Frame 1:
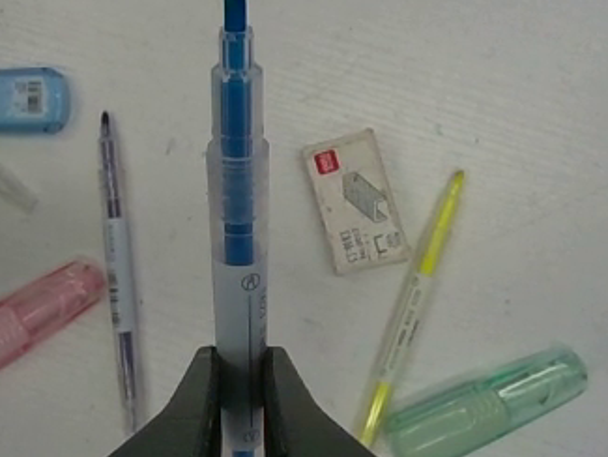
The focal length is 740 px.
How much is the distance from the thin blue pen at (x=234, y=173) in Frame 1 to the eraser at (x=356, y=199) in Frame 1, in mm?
181 mm

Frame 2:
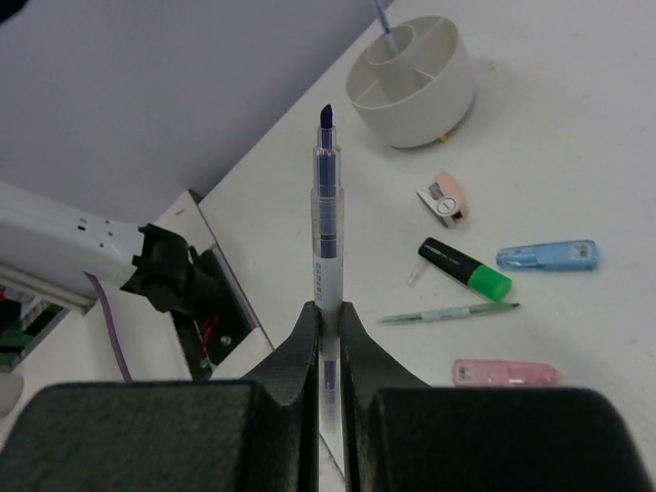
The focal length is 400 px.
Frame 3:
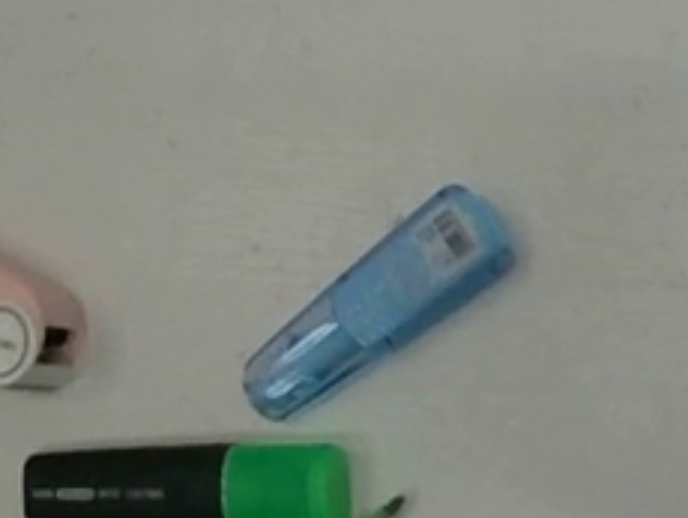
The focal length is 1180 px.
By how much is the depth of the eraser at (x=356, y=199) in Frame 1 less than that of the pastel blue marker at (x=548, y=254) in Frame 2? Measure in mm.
72 mm

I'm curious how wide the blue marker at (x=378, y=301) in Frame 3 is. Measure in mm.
25 mm

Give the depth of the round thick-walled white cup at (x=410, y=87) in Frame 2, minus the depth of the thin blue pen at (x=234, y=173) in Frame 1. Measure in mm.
359 mm

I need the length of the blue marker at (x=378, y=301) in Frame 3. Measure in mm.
85 mm

